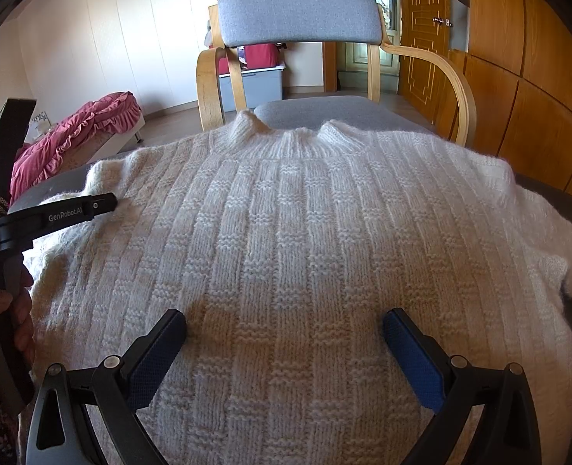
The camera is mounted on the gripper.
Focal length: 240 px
### nearer the camera? pixel (363, 63) or pixel (251, 334)
pixel (251, 334)

### Let me know the depth of pixel (94, 347). I need it in meters. Digits only.
0.105

### Estimate the distance from the camera to pixel (204, 424). I need it in meters. Digits only.
0.085

### From where this photo was taken, how far away is pixel (425, 244) (meters)? Digits only.
0.144

### Pixel (94, 339) is how far from the camera (meters)? Digits only.
0.109

### Camera distance of pixel (124, 384) (meters)? Digits only.
0.053

